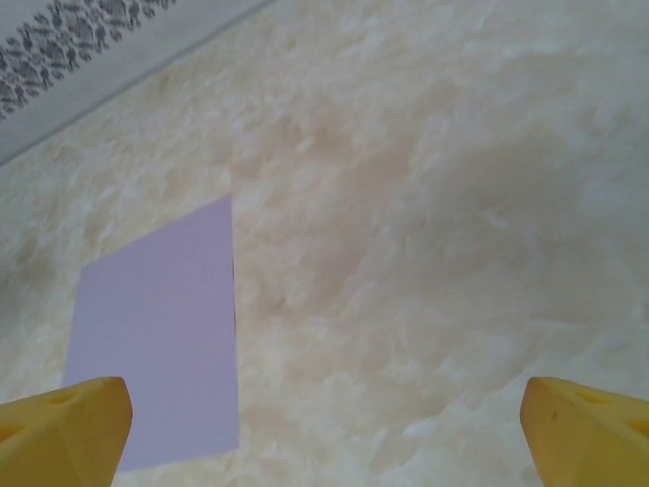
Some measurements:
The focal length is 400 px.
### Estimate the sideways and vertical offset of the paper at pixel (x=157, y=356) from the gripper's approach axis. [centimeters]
left 12.9, down 13.6

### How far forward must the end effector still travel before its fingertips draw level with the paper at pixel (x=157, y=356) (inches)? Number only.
6.7

